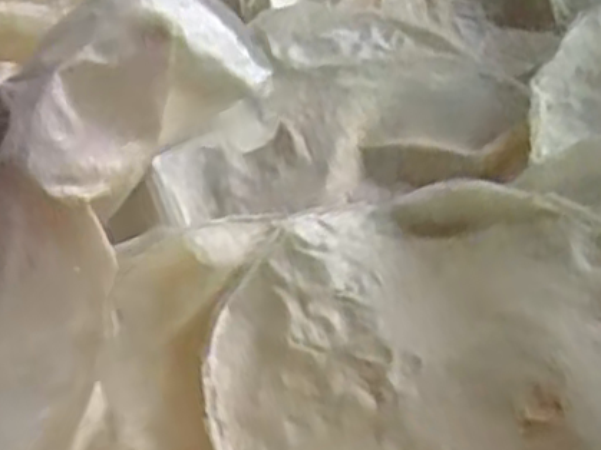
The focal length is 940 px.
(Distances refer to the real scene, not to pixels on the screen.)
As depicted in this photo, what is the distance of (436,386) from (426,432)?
0.113 feet

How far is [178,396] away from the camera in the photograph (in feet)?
1.92

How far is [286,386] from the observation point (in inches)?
23.26

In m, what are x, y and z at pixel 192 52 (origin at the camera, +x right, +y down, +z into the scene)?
(-0.043, -0.067, 0.371)

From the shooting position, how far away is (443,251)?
0.69 m

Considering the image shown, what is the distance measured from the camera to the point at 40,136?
323mm

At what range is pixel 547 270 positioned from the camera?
0.68 meters

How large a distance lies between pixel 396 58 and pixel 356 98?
0.06 metres

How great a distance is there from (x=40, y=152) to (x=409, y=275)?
0.39 meters

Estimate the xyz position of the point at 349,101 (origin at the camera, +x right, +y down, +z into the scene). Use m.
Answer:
(0.038, -0.100, 0.774)

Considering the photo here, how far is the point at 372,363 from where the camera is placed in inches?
23.96

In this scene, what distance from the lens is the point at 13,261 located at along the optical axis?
311 millimetres

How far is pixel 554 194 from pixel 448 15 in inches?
9.57

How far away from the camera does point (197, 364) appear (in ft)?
1.95

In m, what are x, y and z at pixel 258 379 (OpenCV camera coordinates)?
(-0.027, 0.098, 0.592)

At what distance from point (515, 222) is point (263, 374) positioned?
9.08 inches

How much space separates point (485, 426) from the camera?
23.26 inches

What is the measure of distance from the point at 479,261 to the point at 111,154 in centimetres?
39.6
